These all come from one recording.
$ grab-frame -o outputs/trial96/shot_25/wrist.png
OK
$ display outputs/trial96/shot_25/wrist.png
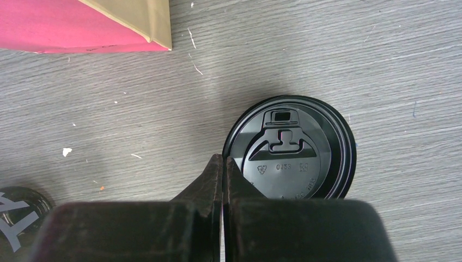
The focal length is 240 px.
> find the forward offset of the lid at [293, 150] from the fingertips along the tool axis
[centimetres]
1.3 centimetres
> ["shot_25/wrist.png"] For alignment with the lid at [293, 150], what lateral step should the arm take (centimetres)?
right 4.8 centimetres
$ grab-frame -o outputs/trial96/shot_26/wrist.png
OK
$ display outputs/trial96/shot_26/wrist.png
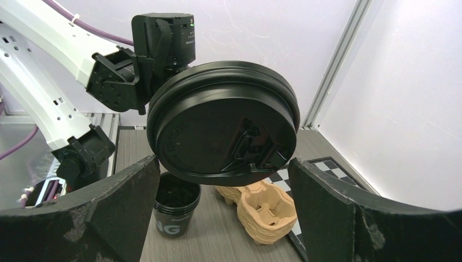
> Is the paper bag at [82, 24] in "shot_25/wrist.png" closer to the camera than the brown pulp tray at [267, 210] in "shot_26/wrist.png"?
yes
